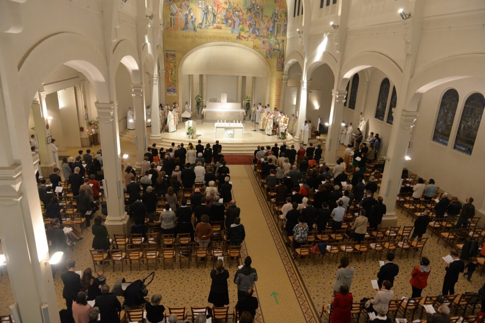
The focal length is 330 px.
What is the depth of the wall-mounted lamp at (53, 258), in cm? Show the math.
Endpoints: (61, 251), (50, 265)
Actual span ≈ 32.2 cm
Apparent span = √((61 - 50)² + (265 - 251)²) = 18 px
Distance = focal length · actual span / apparent span = 330 · 32.2 / 18 = 590.3 cm
